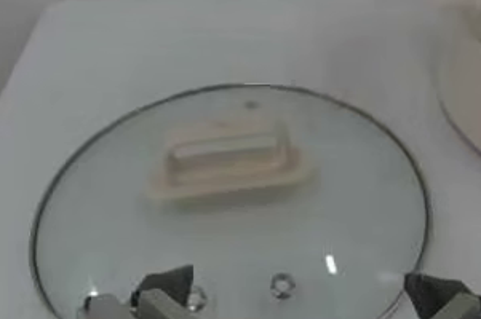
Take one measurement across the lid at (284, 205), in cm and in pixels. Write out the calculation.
Actual size ≈ 27.4 cm
Edges: (38, 208), (426, 204)
Apparent size = √((426 - 38)² + (208 - 204)²) = 388 px
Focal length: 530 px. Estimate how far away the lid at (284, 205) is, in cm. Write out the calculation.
Distance from the camera = focal length · actual size / apparent size = 530 · 27.4 / 388 = 37.4 cm
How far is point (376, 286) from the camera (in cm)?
31.0
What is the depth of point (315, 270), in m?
0.319
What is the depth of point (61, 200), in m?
0.382
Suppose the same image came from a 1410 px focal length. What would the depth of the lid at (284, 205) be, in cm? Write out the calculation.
Distance from the camera = focal length · actual size / apparent size = 1410 · 27.4 / 388 = 99.6 cm
